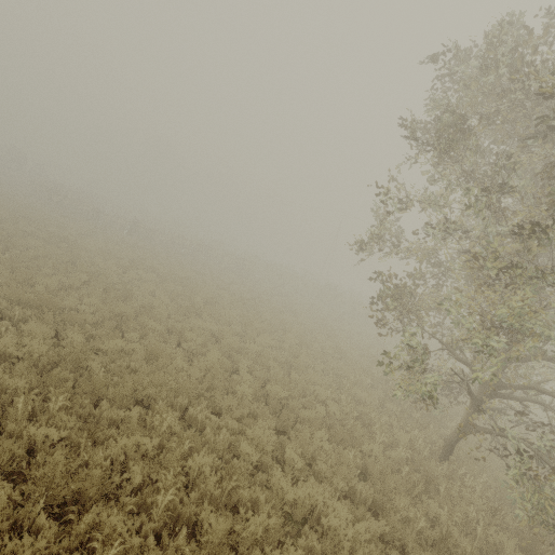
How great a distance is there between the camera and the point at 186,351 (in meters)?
10.9

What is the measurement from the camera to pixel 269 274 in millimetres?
33870

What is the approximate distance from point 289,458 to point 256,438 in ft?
2.57

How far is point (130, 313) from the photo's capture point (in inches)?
443

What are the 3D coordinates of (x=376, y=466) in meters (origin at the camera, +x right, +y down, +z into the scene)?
(2.15, 4.14, 7.54)

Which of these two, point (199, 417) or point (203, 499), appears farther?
point (199, 417)

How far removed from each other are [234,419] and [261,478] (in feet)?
5.96

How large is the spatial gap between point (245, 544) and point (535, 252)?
662cm

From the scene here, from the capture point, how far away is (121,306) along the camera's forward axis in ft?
40.6

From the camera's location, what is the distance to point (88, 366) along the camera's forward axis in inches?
329

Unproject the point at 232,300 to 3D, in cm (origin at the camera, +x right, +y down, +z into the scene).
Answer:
(-254, 133, 1947)

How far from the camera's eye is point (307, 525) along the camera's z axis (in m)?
5.95

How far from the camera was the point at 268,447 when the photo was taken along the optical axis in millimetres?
7011

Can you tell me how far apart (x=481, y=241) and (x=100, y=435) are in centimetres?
931

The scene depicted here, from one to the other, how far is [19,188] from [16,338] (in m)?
31.6

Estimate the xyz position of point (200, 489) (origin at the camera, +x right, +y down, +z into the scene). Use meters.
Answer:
(-1.25, 3.43, 5.55)

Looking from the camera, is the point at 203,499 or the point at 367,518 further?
the point at 367,518

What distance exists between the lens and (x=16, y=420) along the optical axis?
563 centimetres

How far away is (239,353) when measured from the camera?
12.6m

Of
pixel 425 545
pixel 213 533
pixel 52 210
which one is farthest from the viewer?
pixel 52 210

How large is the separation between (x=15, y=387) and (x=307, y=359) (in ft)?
31.1

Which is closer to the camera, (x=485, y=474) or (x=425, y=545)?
(x=425, y=545)

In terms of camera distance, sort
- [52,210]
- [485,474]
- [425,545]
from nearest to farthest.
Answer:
[425,545] < [485,474] < [52,210]
